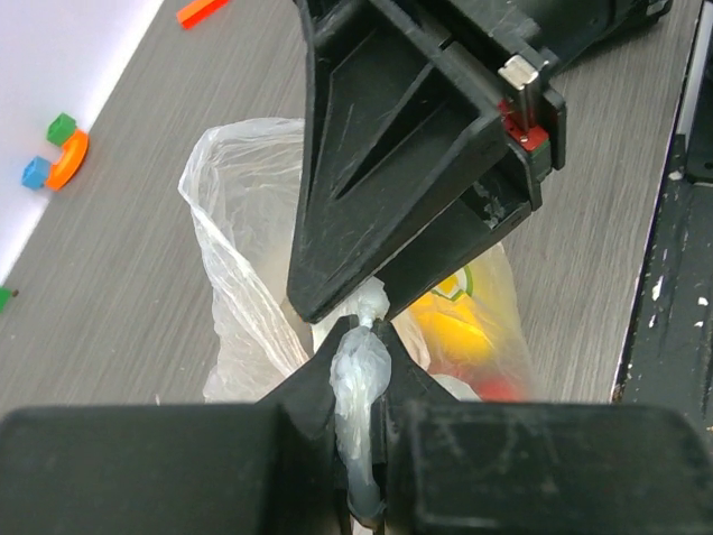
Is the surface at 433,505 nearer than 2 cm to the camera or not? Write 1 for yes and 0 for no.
0
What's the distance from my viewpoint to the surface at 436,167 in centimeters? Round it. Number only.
12
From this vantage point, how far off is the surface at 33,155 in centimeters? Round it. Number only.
66
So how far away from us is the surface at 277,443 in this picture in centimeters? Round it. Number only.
4
